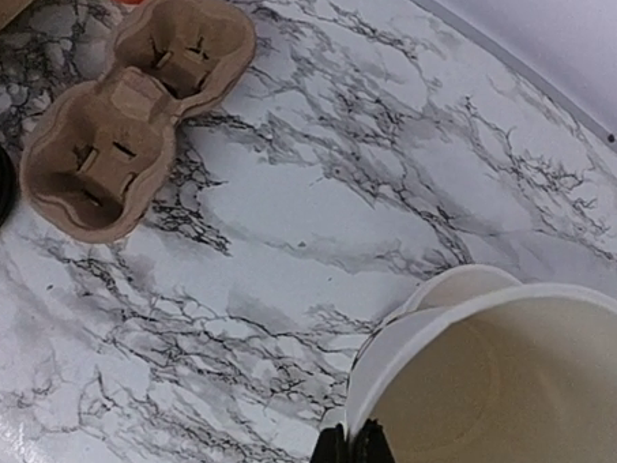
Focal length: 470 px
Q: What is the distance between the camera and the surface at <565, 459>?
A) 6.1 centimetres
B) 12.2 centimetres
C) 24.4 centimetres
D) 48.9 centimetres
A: B)
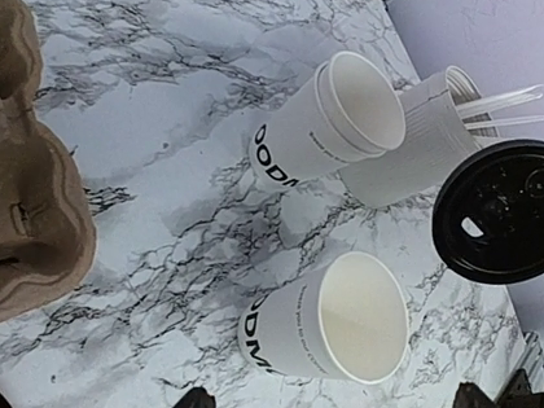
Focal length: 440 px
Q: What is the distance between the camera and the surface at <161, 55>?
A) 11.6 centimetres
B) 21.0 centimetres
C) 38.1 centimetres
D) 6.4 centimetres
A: C)
